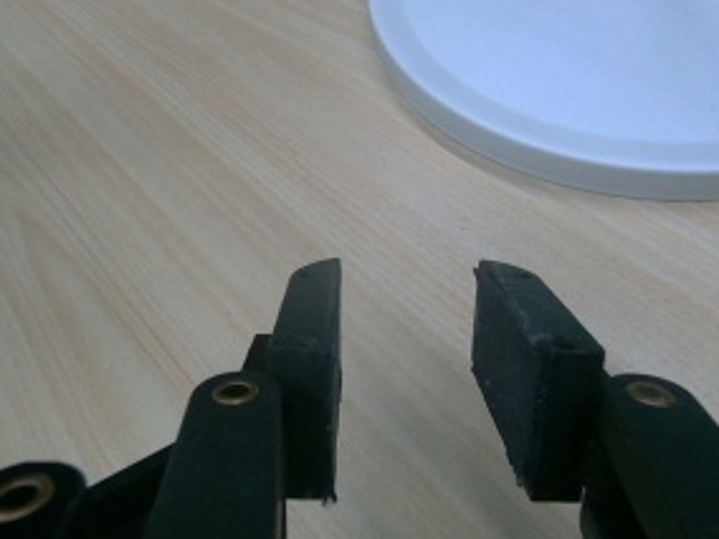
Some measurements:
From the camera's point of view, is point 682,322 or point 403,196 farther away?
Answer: Point 403,196.
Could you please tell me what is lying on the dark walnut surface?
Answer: The surface is actually a light, pale wood colour rather than dark walnut, and a pale round object with a rim is on it.
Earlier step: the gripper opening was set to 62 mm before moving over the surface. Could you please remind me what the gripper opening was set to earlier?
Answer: It was set to 62 mm.
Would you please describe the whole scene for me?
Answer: Two black gripper jaws reach in from the bottom of the view, held apart over a surface with a light wood grain. Part of a smooth, pale bluish-white round object with a raised rim shows at the top right. The rest of the surface in view is clear.
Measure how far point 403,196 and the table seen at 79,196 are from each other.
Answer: 0.119 m.
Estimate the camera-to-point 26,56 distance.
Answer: 0.250 m.
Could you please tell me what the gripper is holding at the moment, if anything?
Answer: The gripper isn't holding anything; its jaws are open and empty.
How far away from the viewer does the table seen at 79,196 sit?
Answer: 0.200 m.
